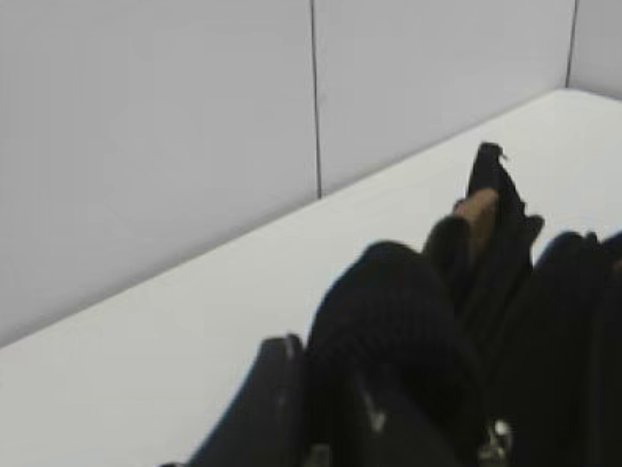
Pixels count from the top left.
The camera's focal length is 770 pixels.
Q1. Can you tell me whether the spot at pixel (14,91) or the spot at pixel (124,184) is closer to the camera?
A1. The spot at pixel (14,91).

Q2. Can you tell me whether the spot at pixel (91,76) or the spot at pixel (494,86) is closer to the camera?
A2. The spot at pixel (91,76).

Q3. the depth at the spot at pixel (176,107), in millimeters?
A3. 554 mm.

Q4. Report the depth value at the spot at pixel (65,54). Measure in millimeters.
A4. 486 mm.

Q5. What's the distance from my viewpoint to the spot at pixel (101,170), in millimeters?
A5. 533 mm.

